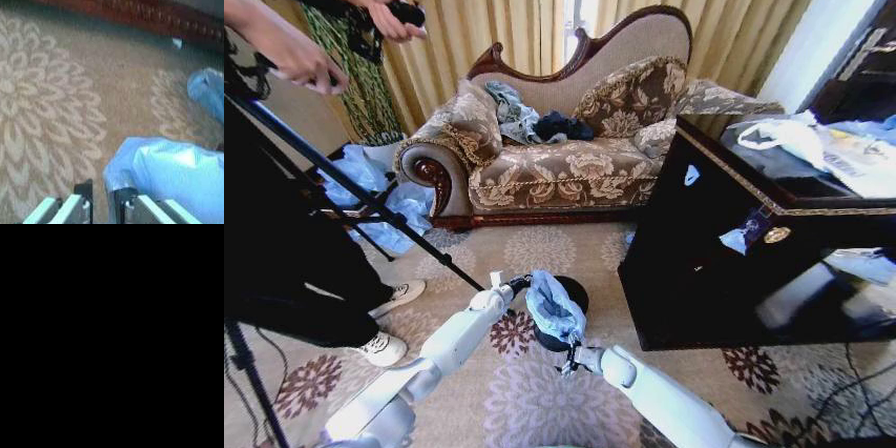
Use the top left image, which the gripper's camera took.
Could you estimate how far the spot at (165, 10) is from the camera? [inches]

It's about 32.6 inches away.

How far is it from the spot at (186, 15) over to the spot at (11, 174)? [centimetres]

Just about 63.4 centimetres.

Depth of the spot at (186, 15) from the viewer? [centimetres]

That's 87.5 centimetres.

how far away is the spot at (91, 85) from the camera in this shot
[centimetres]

70.0 centimetres or so.

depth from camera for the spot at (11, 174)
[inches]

The spot at (11, 174) sits about 18.2 inches away.

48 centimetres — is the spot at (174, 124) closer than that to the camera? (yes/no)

no

